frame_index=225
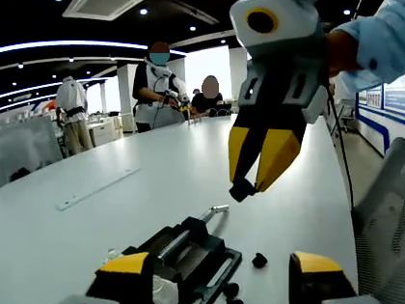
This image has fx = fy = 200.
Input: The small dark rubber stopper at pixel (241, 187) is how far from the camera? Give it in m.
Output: 0.15 metres
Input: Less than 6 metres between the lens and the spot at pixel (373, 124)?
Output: yes
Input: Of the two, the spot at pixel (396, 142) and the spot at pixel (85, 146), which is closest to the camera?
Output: the spot at pixel (396, 142)
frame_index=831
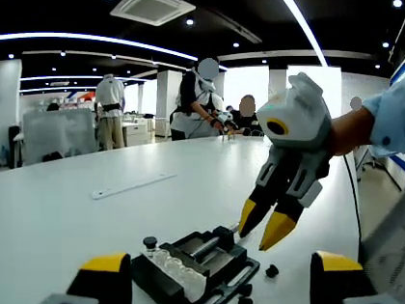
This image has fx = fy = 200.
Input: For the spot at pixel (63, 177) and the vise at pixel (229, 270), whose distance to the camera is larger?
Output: the spot at pixel (63, 177)
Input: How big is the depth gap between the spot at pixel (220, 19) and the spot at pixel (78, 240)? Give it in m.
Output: 2.94 metres
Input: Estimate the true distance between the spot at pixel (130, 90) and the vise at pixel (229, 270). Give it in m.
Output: 6.91 metres
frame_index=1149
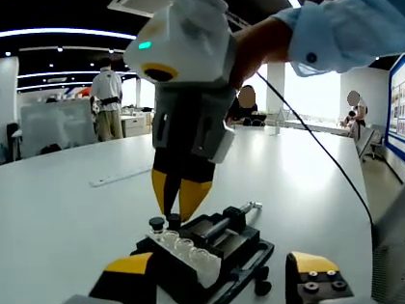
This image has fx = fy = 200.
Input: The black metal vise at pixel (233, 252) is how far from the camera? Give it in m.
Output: 0.22 metres
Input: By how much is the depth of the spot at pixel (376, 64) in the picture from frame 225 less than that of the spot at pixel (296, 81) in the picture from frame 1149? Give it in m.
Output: 4.61 metres
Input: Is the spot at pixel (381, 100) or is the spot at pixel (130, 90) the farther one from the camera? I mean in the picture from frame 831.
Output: the spot at pixel (130, 90)
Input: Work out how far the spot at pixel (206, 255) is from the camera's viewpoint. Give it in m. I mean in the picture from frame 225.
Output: 0.22 metres
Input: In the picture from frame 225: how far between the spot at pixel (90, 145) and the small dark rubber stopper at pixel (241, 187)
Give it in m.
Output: 3.31 metres
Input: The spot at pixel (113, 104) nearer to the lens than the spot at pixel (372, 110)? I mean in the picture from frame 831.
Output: no
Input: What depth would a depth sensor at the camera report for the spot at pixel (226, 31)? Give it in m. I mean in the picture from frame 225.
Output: 4.52 metres
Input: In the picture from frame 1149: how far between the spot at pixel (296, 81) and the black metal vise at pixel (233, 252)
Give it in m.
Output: 5.54 metres
